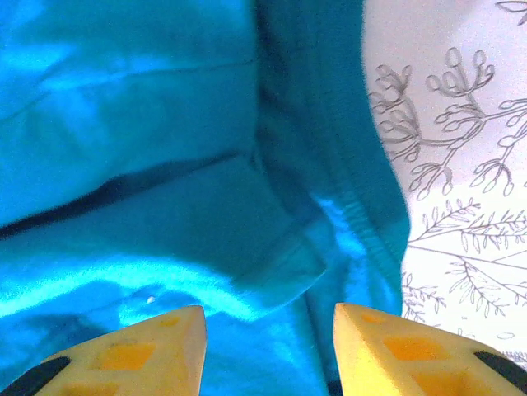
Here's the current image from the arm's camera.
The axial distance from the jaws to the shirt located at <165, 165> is 0.030 meters.
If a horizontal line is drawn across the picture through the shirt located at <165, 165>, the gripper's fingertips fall below it.
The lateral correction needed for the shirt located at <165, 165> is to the left.
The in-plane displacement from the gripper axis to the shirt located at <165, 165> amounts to 0.033 meters to the left and 0.037 meters up.
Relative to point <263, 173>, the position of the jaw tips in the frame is lower.
